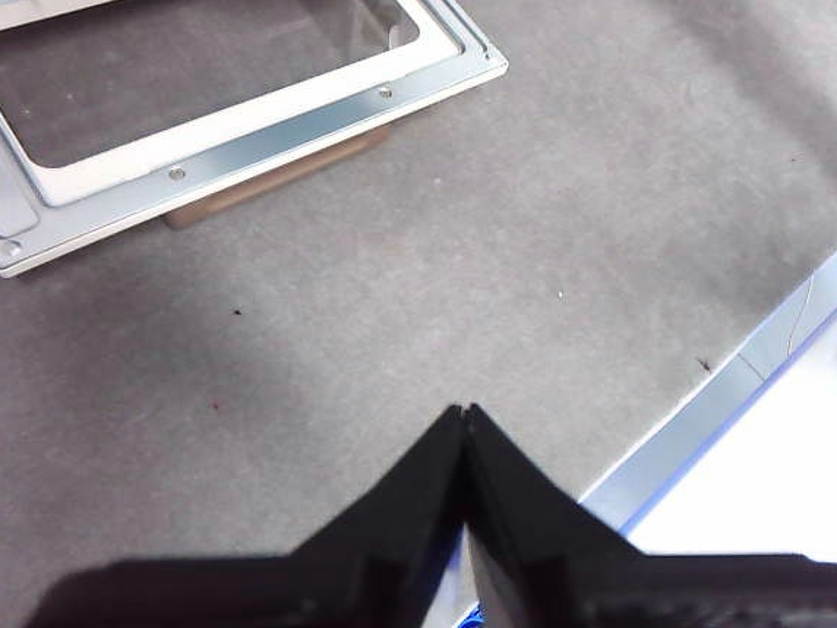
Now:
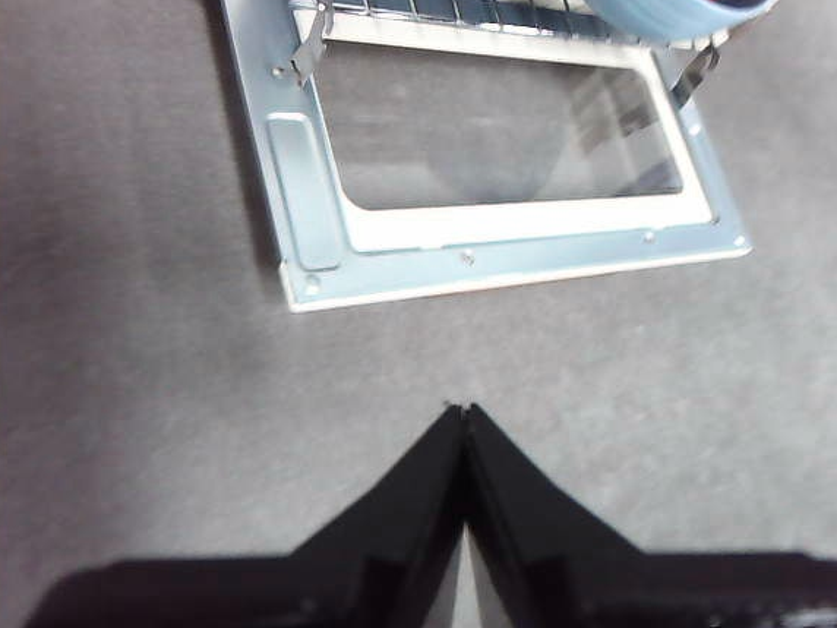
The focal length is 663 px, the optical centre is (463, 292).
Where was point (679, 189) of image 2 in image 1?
[416, 35]
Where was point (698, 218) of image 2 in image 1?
[442, 55]
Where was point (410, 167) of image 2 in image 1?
[141, 119]
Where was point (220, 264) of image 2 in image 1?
out of view
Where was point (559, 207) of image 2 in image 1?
[275, 95]
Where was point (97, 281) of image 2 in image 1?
out of view
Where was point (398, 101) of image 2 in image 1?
[112, 65]
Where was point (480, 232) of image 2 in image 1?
[189, 145]
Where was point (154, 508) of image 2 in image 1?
out of view
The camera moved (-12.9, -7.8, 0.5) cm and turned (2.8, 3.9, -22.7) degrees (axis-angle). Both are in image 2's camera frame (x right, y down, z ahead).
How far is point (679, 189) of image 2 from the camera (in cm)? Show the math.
Match in image 1: (416, 35)
Lens distortion: small
Without the rotation = (416, 35) rotated by (-2.8, -3.9, 22.7) degrees = (468, 63)
Parallax in x = 468 - 679 = -211 px
Pixels from centre = 468 - 463 = 5 px
Depth = (focal length * move right - pixels from centre * move ahead) / parallax = (663 * (-12.9) - 5 * 0.5) / (-211) = (-8552.7 - 2.5) / (-211) = -8555.2 / (-211) = 40.5 cm
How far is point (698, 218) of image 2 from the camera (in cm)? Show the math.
Match in image 1: (442, 55)
Lens distortion: small
Without the rotation = (442, 55) rotated by (-2.8, -3.9, 22.7) degrees = (484, 92)
Parallax in x = 484 - 698 = -214 px
Pixels from centre = 484 - 463 = 21 px
Depth = (focal length * move right - pixels from centre * move ahead) / parallax = (663 * (-12.9) - 21 * 0.5) / (-214) = (-8552.7 - 10.5) / (-214) = -8563.2 / (-214) = 40.0 cm
